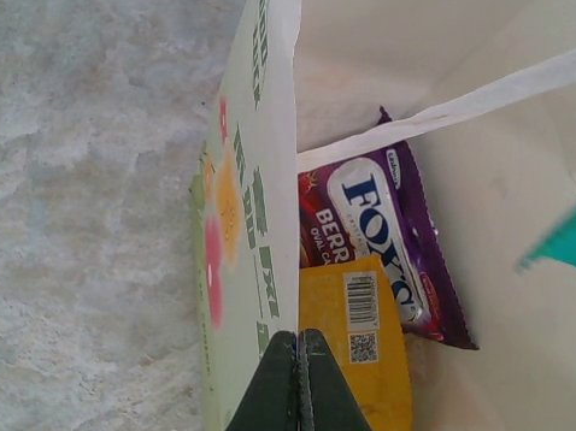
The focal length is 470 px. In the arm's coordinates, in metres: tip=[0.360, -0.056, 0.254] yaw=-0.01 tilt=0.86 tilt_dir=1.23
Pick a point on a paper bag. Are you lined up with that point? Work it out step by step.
Paper bag: at (444, 12)
Where the gripper would land if lowered vertically: (169, 351)
Error right in the picture ≈ 0.101 m
Error up in the picture ≈ 0.158 m
Picture right, in the arm's axes = (cos(yaw), sin(yaw)) = (cos(-0.01), sin(-0.01)) = (1.000, -0.010)
Picture up, in the arm's axes = (-sin(yaw), cos(yaw)) = (0.010, 1.000)
Move = error right × picture right + error up × picture up = 0.101 × (1.000, -0.010) + 0.158 × (0.010, 1.000) = (0.103, 0.157) m
New position = tip + move = (0.360, -0.056) + (0.103, 0.157) = (0.463, 0.101) m
Length of the move = √(0.103² + 0.157²) = 0.188 m
Lined up (within 0.02 m)? 0.188 ≥ 0.02, so no
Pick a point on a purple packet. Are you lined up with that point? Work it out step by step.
Purple packet: at (360, 205)
Where the gripper would land if lowered vertically: (169, 351)
Error right in the picture ≈ 0.090 m
Error up in the picture ≈ 0.079 m
Picture right, in the arm's axes = (cos(yaw), sin(yaw)) = (cos(-0.01), sin(-0.01)) = (1.000, -0.010)
Picture up, in the arm's axes = (-sin(yaw), cos(yaw)) = (0.010, 1.000)
Move = error right × picture right + error up × picture up = 0.090 × (1.000, -0.010) + 0.079 × (0.010, 1.000) = (0.091, 0.078) m
New position = tip + move = (0.360, -0.056) + (0.091, 0.078) = (0.451, 0.022) m
Length of the move = √(0.091² + 0.078²) = 0.120 m
Lined up (within 0.02 m)? 0.120 ≥ 0.02, so no
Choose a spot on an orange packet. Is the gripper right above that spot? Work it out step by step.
Orange packet: at (347, 299)
Where the gripper would land if lowered vertically: (169, 351)
Error right in the picture ≈ 0.078 m
Error up in the picture ≈ 0.026 m
Picture right, in the arm's axes = (cos(yaw), sin(yaw)) = (cos(-0.01), sin(-0.01)) = (1.000, -0.010)
Picture up, in the arm's axes = (-sin(yaw), cos(yaw)) = (0.010, 1.000)
Move = error right × picture right + error up × picture up = 0.078 × (1.000, -0.010) + 0.026 × (0.010, 1.000) = (0.078, 0.025) m
New position = tip + move = (0.360, -0.056) + (0.078, 0.025) = (0.438, -0.031) m
Length of the move = √(0.078² + 0.025²) = 0.082 m
Lined up (within 0.02 m)? 0.082 ≥ 0.02, so no
